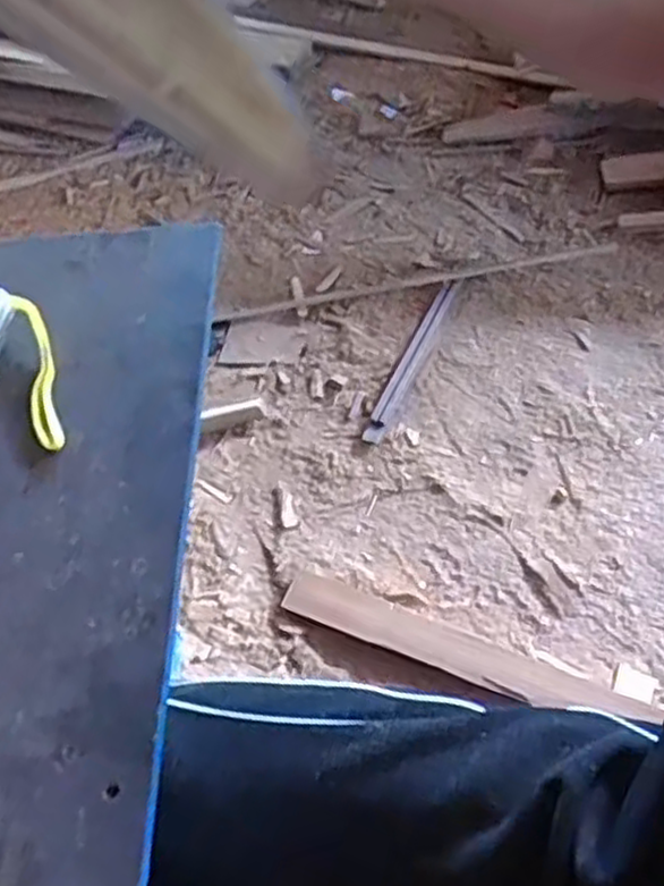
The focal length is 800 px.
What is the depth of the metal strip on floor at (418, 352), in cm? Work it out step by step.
Opposite edges: (453, 280), (368, 444)
Physical size: about 33.7 cm
Size in the image = sqrt((453 - 368)^2 + (444 - 280)^2) = 185 px
Distance = focal length * physical size / size in the image = 800 * 33.7 / 185 = 145.7 cm
